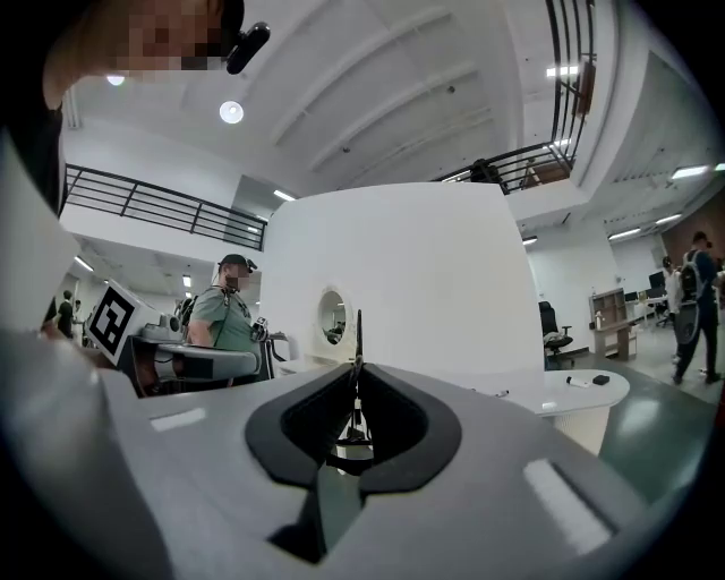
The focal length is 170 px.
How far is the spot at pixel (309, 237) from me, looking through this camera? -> 7.6 ft.
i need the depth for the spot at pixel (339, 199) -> 6.6 ft.
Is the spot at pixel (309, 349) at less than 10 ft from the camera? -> Yes.
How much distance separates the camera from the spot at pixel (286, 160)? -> 14.4 ft.
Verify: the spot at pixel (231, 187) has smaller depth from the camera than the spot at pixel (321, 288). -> No.
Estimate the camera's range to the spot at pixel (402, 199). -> 4.7 ft.
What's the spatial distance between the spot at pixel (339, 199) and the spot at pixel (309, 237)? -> 2.2 ft.
